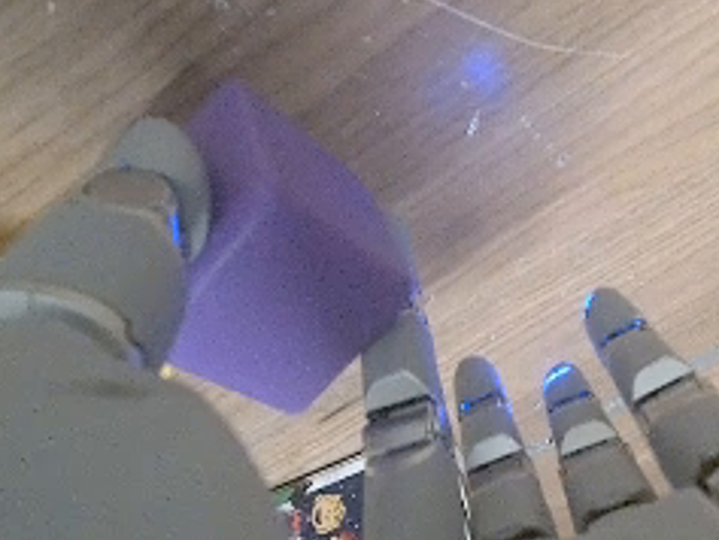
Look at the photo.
Prompt: Find the distance between pixel (x=532, y=31) and the camera. I need it in cm.
Response: 18.6 centimetres

Prompt: Checking: how far is pixel (x=699, y=128) from my camera right now, in cm?
Response: 22.1 centimetres

Prompt: Tell me how far into the scene pixel (x=565, y=198) sits, measured from the camera. I need it in cm.
Response: 23.3 centimetres

